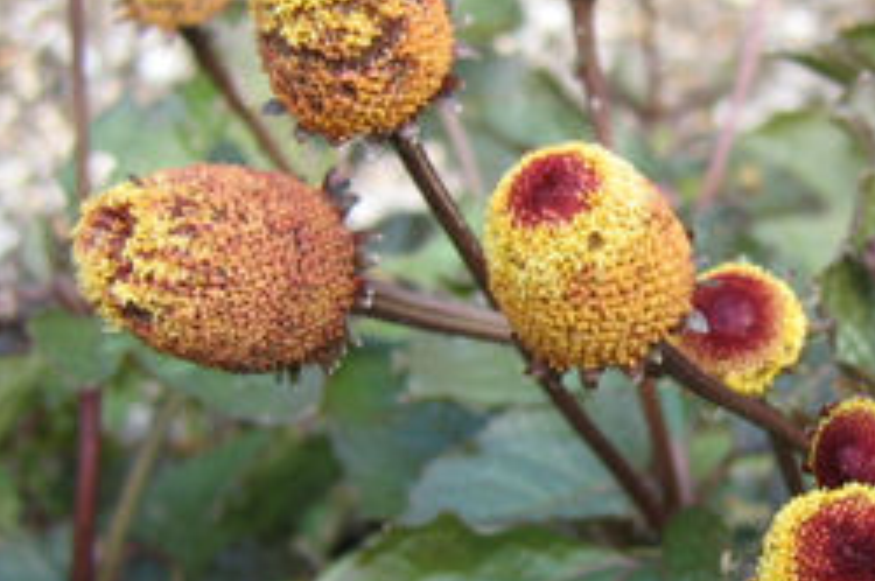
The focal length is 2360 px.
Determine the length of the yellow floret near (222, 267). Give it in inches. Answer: 0.9 in
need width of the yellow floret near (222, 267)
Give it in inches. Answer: 0.6 in
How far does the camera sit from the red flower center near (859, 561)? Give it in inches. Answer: 7.3 in
